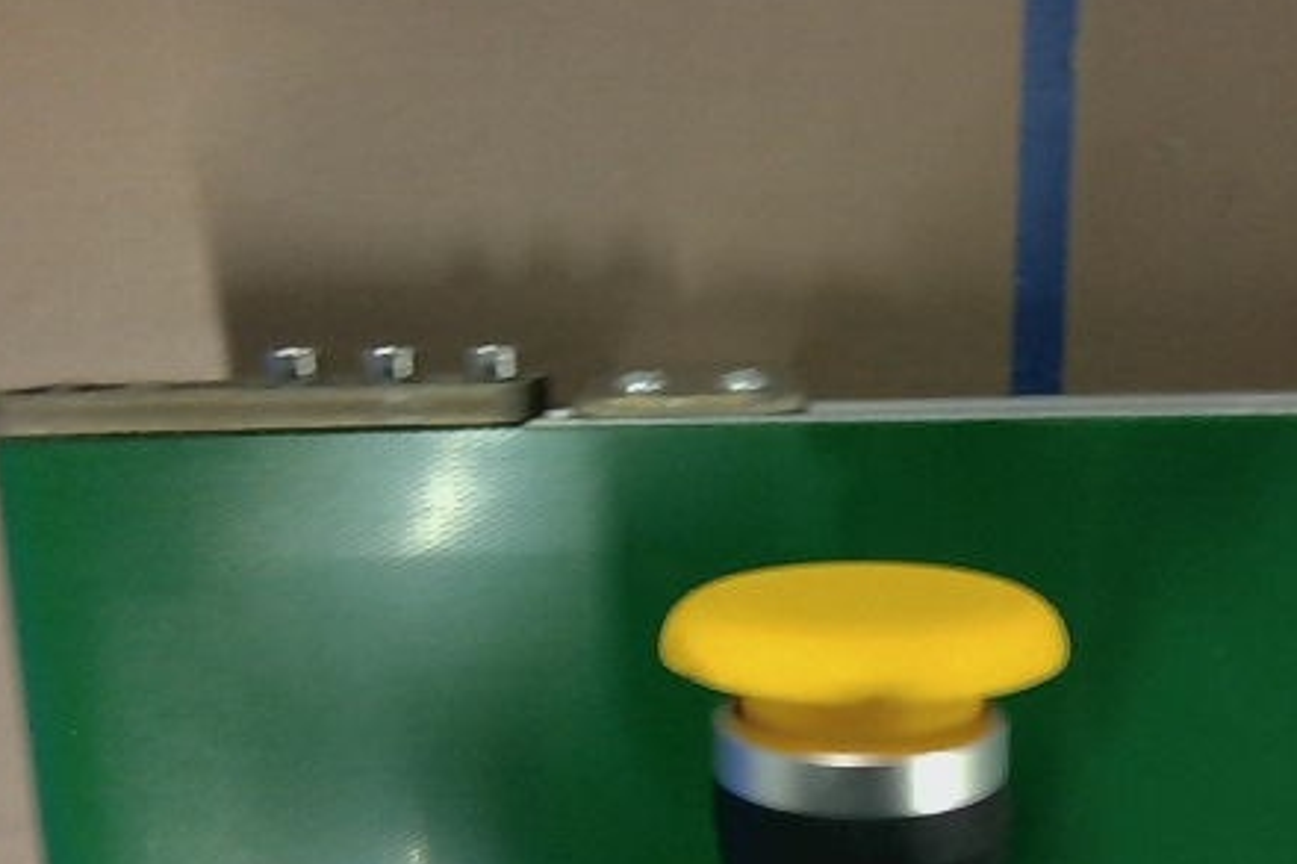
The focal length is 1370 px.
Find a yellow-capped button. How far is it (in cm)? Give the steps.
Location: (841, 653)
Opposite edges: (661, 656), (1068, 656)
Size in the image = 1068 - 661 = 407 px
Physical size ≈ 4.5 cm
Distance from the camera = focal length · physical size / size in the image = 1370 · 4.5 / 407 = 15.1 cm
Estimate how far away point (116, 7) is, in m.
0.25
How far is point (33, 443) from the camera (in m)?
0.19
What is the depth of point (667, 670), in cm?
20.1
